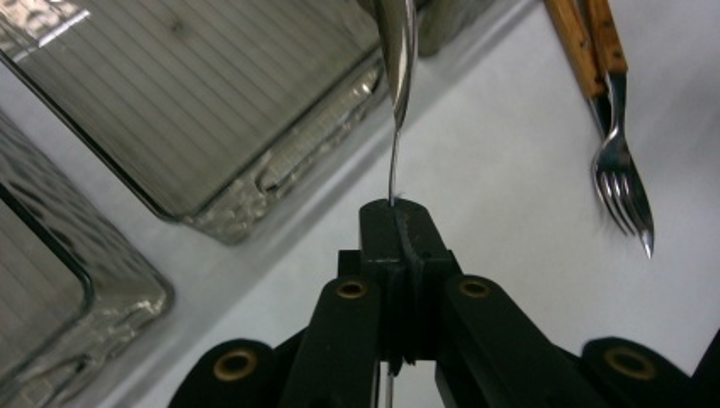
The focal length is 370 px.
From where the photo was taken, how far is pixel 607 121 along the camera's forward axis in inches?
9.35

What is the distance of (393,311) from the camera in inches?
2.92

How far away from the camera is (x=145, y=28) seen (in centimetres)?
23.5

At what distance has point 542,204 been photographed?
228 millimetres

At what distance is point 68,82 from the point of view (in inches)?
8.74

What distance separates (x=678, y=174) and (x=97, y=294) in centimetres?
32.7

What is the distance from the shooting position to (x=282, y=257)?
20.8cm

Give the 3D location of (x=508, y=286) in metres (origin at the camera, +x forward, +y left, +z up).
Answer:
(0.214, -0.087, -0.048)

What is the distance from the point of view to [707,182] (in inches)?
9.45

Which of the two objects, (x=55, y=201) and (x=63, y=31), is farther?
(x=63, y=31)

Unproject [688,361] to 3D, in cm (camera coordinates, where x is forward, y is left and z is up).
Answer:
(21.1, -18.9, -9.0)

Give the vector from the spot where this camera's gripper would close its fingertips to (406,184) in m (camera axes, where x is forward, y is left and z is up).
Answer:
(0.111, -0.019, 0.019)

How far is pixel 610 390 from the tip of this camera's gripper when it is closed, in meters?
0.069

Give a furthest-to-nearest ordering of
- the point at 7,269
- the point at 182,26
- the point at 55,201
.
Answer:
the point at 182,26 > the point at 7,269 > the point at 55,201

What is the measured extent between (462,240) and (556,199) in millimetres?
67

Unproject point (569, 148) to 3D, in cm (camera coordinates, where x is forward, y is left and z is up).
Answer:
(23.9, -13.7, 3.6)

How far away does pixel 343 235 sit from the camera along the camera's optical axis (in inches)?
8.43

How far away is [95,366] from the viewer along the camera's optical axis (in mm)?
173

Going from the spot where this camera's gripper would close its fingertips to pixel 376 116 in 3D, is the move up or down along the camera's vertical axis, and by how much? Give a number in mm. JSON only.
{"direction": "up", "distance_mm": 63}

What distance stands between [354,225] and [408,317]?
14.3cm

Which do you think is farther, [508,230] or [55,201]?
[508,230]

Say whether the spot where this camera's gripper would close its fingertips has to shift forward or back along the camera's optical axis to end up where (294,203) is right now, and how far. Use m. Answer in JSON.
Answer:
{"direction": "forward", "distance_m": 0.103}

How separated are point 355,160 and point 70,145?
16.7 cm

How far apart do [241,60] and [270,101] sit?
3.4cm

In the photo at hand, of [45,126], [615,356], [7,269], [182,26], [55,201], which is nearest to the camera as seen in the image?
[615,356]

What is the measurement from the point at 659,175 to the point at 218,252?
28.1 cm

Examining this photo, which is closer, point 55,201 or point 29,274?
point 55,201
